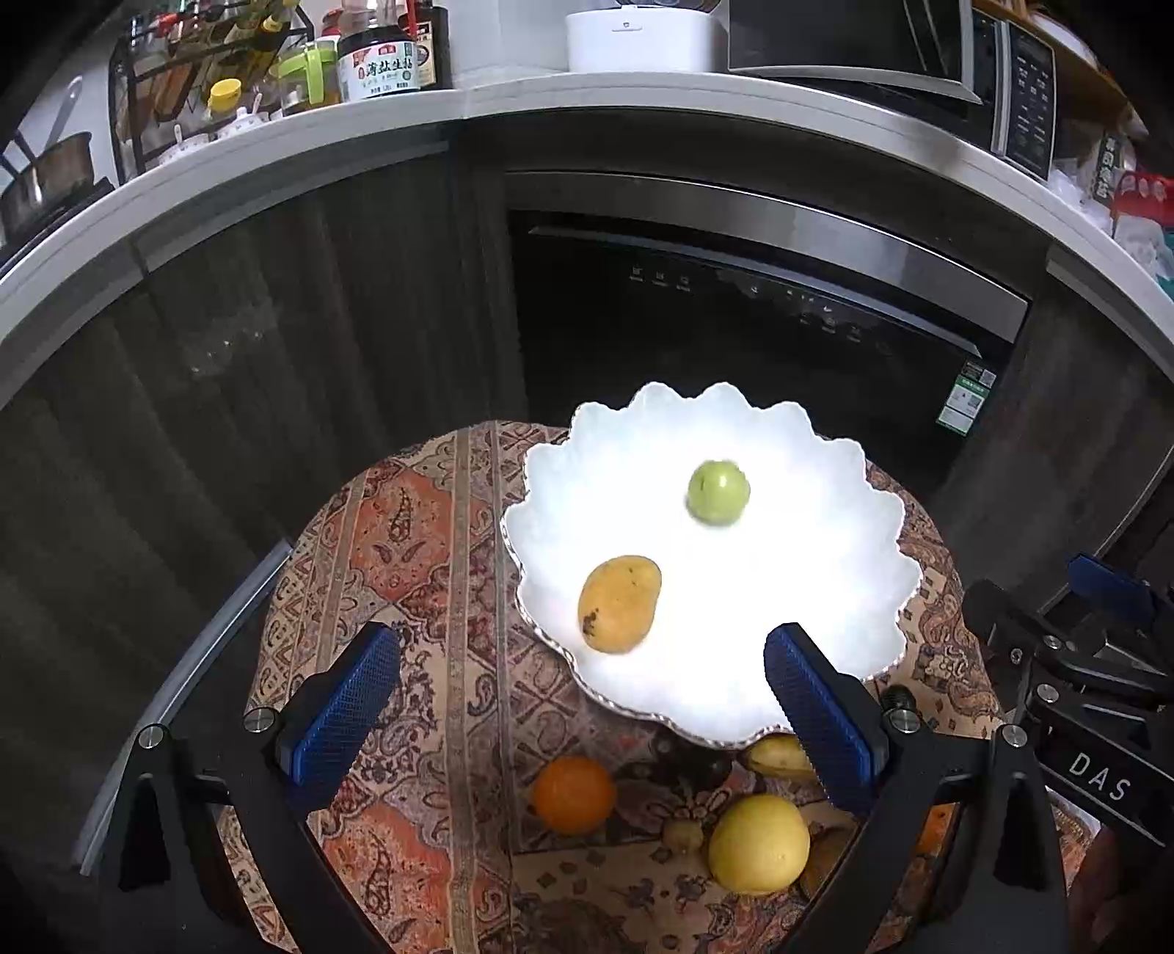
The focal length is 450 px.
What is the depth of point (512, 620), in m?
0.304
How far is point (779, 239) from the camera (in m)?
0.348
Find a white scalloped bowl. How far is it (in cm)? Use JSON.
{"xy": [813, 555], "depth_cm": 31.4}
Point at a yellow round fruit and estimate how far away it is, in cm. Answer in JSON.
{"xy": [760, 842], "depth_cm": 16.1}
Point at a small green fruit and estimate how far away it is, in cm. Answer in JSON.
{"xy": [719, 488], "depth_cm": 31.9}
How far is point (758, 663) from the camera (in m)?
0.269
